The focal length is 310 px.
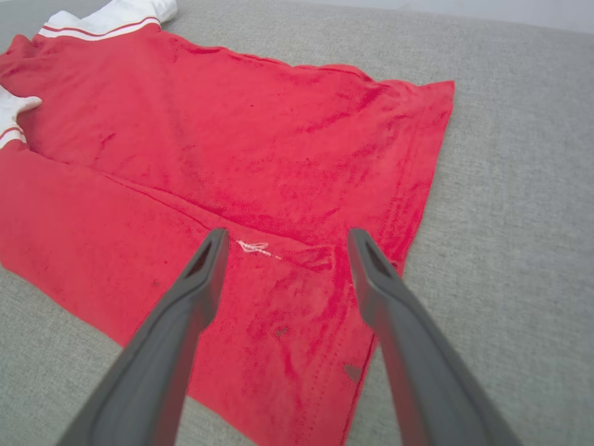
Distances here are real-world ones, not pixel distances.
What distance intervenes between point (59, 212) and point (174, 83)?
139 mm

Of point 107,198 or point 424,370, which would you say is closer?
point 424,370

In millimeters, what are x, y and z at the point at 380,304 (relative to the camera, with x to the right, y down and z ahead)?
(22, 21, 80)

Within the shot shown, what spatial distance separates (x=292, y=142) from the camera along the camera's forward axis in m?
0.20

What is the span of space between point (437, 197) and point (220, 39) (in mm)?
249

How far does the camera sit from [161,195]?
18.7 centimetres

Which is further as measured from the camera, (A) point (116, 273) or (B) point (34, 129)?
(B) point (34, 129)

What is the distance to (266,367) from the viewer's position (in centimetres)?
14.5

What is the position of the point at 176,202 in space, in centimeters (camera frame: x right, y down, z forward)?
(-7.5, -1.3, 18.4)

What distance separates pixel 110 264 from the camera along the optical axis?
0.564 feet

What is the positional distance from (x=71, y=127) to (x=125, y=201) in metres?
0.11

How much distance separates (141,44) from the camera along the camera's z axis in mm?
285

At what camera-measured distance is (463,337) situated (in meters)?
0.15

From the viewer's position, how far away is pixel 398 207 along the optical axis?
0.575 ft

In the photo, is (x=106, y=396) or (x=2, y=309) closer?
(x=106, y=396)

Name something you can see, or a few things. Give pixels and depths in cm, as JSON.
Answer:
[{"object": "garment", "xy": [237, 137], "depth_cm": 21.3}]

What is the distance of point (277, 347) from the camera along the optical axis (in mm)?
149

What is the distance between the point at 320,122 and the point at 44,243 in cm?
19.8
